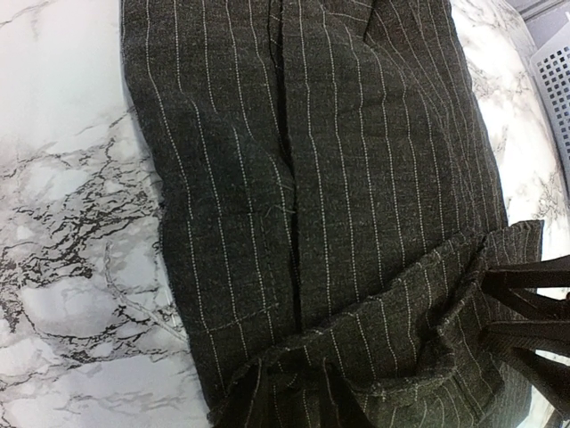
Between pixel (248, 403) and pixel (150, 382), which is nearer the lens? pixel (248, 403)
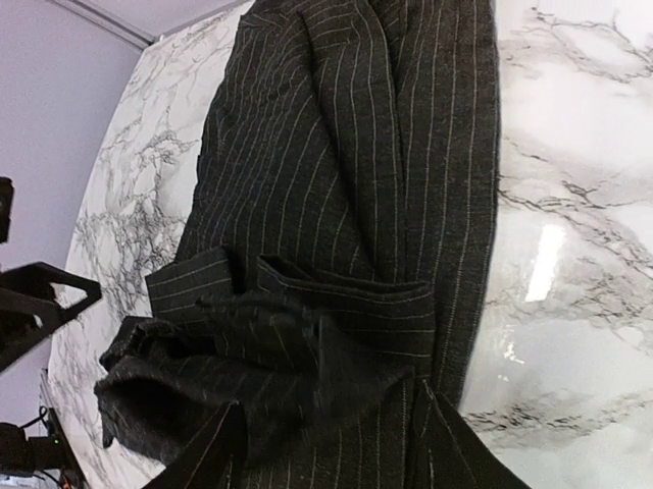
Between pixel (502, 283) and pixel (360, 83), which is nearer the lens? pixel (502, 283)
